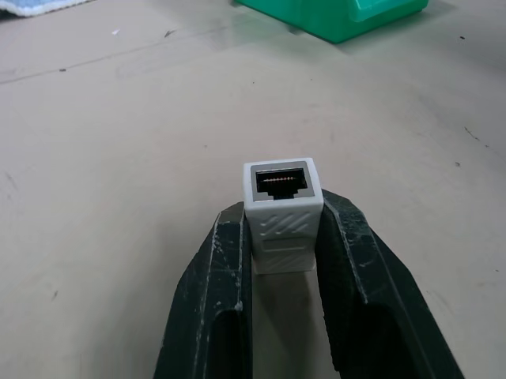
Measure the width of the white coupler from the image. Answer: Roughly 2.0 cm.
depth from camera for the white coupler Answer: Close to 8.1 cm.
